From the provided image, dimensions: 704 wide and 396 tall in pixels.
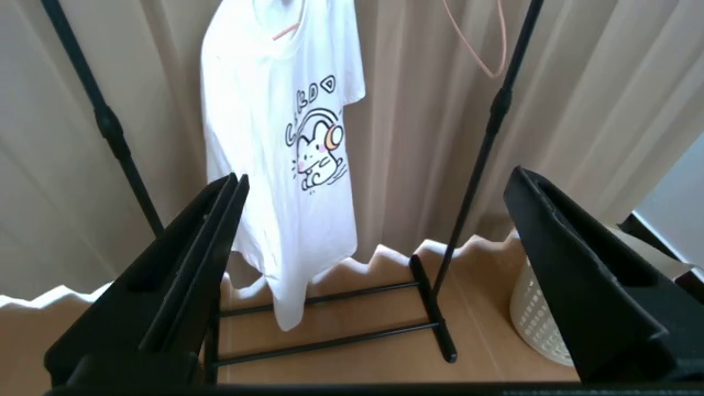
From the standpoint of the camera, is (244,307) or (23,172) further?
(244,307)

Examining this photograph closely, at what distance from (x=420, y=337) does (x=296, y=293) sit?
1.967ft

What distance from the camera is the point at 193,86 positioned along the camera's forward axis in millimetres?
750

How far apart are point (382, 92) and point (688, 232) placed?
4.306ft

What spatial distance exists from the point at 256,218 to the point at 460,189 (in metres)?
0.905

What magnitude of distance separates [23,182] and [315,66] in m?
0.813

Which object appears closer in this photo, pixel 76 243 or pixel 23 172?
pixel 23 172

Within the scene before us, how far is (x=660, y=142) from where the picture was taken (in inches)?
49.42

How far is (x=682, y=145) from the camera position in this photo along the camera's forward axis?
126.4 cm

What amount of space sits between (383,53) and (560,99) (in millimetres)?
566

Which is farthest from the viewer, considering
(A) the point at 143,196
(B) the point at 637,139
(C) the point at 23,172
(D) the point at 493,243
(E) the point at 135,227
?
(D) the point at 493,243

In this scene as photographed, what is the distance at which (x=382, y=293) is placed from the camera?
134.5 cm

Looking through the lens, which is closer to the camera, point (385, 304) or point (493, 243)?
point (385, 304)

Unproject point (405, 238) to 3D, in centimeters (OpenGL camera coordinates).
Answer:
(21.3, -15.5, -137.0)

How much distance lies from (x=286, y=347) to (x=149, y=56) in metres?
0.928

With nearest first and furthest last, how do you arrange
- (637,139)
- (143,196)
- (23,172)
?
(143,196), (23,172), (637,139)

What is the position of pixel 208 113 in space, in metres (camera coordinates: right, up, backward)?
(-0.162, 0.096, -0.415)

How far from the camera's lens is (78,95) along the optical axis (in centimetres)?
75.0

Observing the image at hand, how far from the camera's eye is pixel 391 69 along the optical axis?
0.857m

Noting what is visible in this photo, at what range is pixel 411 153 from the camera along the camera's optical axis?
1086mm

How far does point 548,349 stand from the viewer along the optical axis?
1.130 meters

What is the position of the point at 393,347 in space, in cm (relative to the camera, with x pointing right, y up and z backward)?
(14.7, -50.1, -119.9)

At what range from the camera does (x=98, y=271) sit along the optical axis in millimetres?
1179
